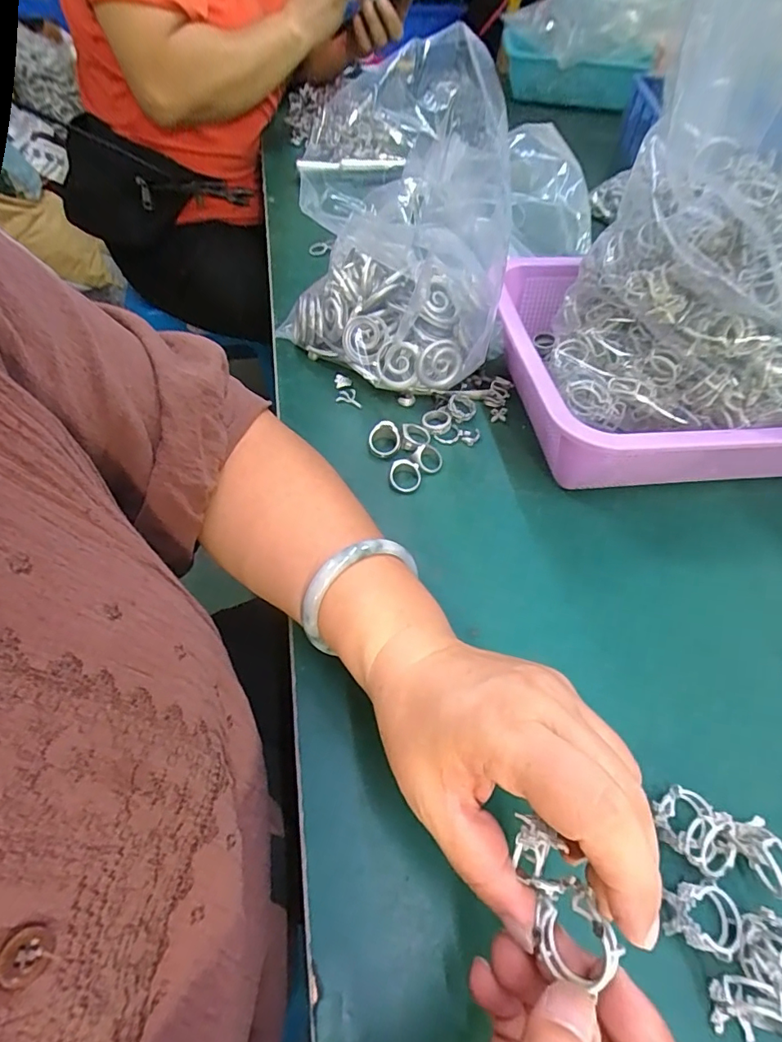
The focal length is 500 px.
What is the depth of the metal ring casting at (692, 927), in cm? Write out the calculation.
Edge pixels: (715, 884), (715, 958)
Actual size ~ 3.3 cm
Size in pixels = 958 - 884 = 74 px
Distance = focal length * actual size / size in pixels = 500 * 3.3 / 74 = 22.3 cm
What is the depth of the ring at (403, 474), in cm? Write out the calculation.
Edge pixels: (405, 458), (405, 494)
Actual size ~ 2.6 cm
Size in pixels = 494 - 458 = 36 px
Distance = focal length * actual size / size in pixels = 500 * 2.6 / 36 = 36.1 cm
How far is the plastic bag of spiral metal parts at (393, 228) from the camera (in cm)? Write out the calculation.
Edge pixels: (450, 25), (406, 392)
Actual size ~ 27.6 cm
Size in pixels = sqrt((450 - 406)**2 + (392 - 25)**2) = 370 px
Distance = focal length * actual size / size in pixels = 500 * 27.6 / 370 = 37.3 cm
